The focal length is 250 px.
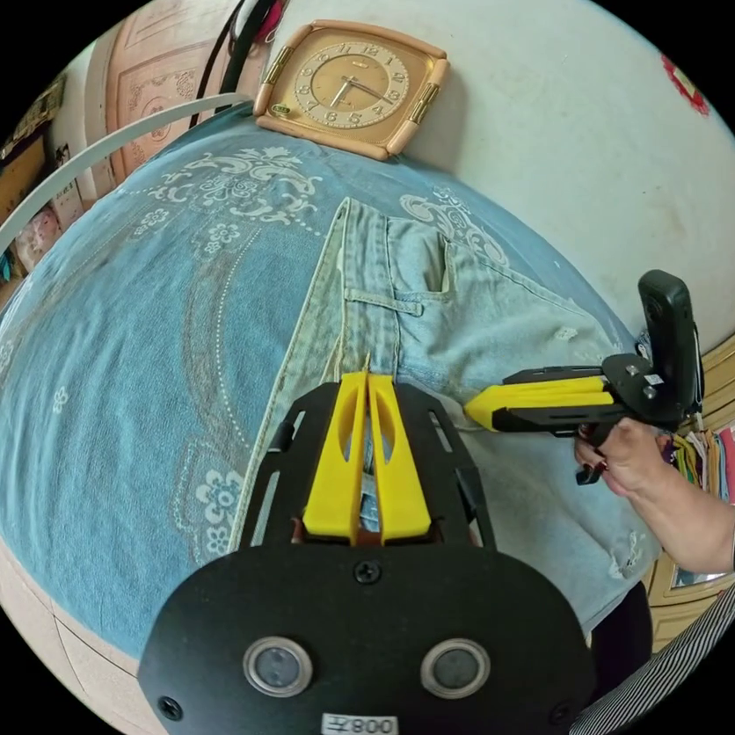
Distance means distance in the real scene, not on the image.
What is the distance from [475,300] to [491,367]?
0.164 metres

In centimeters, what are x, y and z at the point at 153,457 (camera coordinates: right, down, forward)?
(-18.1, 7.2, 15.1)

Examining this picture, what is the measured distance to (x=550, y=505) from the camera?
242 millimetres

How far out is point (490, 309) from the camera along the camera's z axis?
405 millimetres

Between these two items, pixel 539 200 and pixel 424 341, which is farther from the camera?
pixel 539 200

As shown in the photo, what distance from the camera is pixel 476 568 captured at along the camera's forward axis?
4.3 cm

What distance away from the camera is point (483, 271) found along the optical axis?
17.05 inches

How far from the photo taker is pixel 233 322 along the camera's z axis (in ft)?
0.769

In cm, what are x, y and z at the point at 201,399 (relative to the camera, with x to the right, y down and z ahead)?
(-14.7, 2.6, 19.0)

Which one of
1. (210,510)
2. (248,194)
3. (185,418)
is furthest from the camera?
(248,194)

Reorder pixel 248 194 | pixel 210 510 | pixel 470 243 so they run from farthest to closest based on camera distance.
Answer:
pixel 470 243 → pixel 248 194 → pixel 210 510

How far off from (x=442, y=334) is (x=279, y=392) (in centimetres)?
19.5

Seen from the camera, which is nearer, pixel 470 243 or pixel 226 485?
pixel 226 485

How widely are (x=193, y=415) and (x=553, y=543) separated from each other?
442 millimetres

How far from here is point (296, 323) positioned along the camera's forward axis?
0.254 metres

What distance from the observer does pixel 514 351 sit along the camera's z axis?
1.083 feet

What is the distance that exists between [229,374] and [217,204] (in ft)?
1.031

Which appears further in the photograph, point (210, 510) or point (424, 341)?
point (424, 341)

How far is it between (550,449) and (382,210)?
0.518 metres

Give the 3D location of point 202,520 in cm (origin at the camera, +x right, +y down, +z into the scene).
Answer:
(-13.1, 11.8, 14.5)

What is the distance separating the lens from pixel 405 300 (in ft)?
0.989

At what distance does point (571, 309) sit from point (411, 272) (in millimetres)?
545

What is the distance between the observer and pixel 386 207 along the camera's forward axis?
45.8 centimetres
